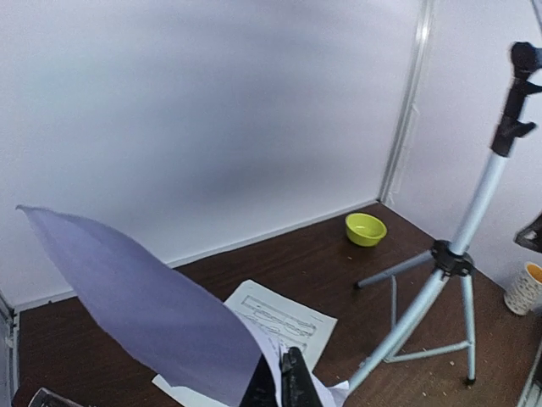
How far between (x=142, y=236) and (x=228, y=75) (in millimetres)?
373

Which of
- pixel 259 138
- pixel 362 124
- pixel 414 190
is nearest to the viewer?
pixel 259 138

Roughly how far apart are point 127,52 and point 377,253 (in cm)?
72.8

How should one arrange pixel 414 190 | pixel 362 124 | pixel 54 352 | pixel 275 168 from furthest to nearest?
1. pixel 414 190
2. pixel 362 124
3. pixel 275 168
4. pixel 54 352

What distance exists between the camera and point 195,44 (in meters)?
0.433

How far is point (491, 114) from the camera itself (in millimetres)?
626

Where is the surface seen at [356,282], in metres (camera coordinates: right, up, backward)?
(0.179, -0.162, -0.628)

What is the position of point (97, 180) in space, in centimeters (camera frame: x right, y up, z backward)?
(-32.9, 5.8, -44.7)

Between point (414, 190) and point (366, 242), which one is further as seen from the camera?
point (414, 190)

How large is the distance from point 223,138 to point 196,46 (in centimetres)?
19.5

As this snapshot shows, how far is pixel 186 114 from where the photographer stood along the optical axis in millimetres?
493

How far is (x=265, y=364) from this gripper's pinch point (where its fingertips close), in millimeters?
17

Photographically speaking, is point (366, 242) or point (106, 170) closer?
point (106, 170)

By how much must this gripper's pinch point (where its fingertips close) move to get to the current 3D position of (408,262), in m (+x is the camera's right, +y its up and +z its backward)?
(0.198, -0.024, -0.309)

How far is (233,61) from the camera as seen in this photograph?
1.605 ft

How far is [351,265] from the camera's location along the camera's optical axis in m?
0.678

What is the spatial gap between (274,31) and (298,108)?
188 mm

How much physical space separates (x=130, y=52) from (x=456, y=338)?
0.838 metres

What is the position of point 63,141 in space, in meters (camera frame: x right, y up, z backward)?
(-0.364, 0.120, -0.377)

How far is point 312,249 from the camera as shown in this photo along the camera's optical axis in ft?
2.349

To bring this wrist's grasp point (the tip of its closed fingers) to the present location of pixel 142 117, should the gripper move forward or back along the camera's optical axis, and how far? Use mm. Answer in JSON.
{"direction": "forward", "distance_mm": 353}

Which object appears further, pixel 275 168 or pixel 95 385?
pixel 275 168

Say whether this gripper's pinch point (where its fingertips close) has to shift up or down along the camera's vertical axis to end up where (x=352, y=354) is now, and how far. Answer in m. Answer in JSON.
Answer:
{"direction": "down", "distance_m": 0.206}

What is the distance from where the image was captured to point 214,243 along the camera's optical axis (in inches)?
26.79

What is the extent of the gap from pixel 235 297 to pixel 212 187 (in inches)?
9.30

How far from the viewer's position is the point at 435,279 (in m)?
0.295

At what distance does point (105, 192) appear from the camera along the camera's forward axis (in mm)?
465
